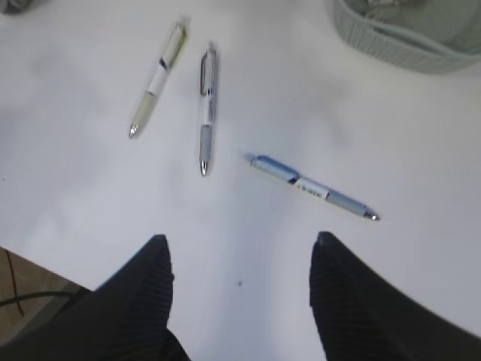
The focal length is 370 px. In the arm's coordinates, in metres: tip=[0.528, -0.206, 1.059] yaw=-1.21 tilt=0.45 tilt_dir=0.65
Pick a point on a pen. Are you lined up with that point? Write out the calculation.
Pen: at (264, 163)
Going straight down, the gripper lands at: (267, 190)
Error right in the picture ≈ -0.002 m
Error up in the picture ≈ 0.028 m
Picture right, in the arm's axes = (cos(yaw), sin(yaw)) = (cos(-1.21), sin(-1.21)) = (0.353, -0.936)
Picture up, in the arm's axes = (-sin(yaw), cos(yaw)) = (0.936, 0.353)
Move = error right * picture right + error up * picture up = -0.002 * (0.353, -0.936) + 0.028 * (0.936, 0.353) = (0.026, 0.012) m
Target = tip + move = (0.528, -0.206) + (0.026, 0.012) = (0.554, -0.194) m
Length of the move = sqrt(0.026^2 + 0.012^2) = 0.029 m
Lined up (within 0.02 m)? 0.029 >= 0.02, so no
